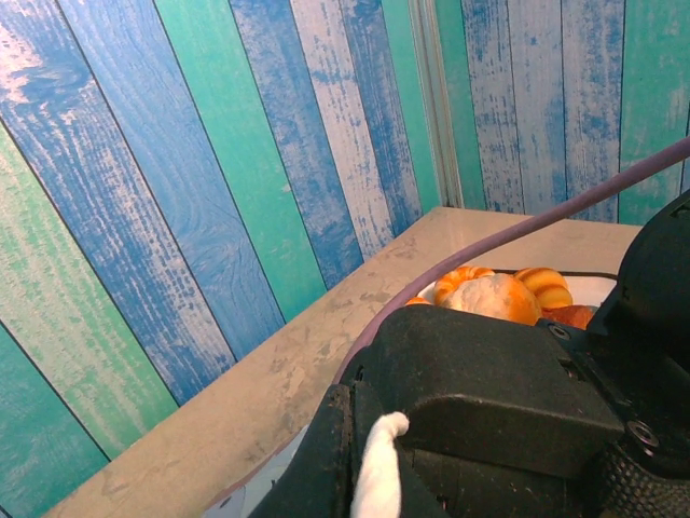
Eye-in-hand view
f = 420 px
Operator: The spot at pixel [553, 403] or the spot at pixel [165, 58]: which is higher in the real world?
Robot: It's the spot at pixel [165, 58].
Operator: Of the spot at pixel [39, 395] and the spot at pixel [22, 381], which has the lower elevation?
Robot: The spot at pixel [39, 395] is lower.
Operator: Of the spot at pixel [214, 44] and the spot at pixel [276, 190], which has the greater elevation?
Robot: It's the spot at pixel [214, 44].
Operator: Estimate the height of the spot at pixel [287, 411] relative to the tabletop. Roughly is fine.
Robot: It's 0 cm up.
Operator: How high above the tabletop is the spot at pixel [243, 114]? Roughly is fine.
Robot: It's 29 cm up.
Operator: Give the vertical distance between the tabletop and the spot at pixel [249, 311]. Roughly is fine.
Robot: Its height is 4 cm.
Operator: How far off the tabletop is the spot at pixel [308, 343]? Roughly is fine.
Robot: It's 0 cm up.
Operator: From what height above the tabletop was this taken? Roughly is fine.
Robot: The camera is at 35 cm.
